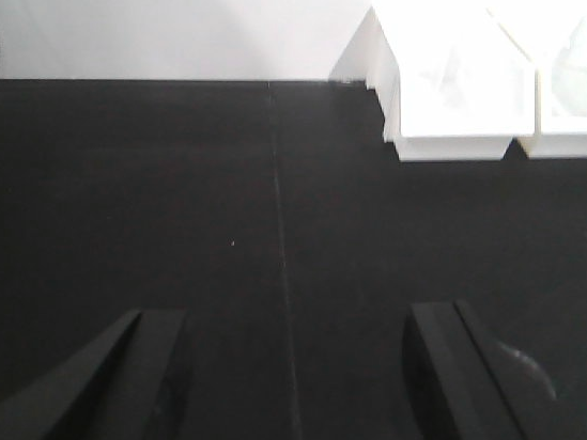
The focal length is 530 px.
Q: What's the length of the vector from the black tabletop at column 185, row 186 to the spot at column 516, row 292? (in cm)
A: That's roughly 35.7 cm.
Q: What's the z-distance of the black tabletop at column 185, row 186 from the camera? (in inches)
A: Roughly 23.2 in.
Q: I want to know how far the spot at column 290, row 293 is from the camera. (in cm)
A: Somewhere near 48.5 cm.
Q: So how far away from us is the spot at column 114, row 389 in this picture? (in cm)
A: Its depth is about 8.8 cm.
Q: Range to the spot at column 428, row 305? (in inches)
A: Roughly 4.3 in.
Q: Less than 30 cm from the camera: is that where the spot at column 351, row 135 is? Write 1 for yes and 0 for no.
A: 0
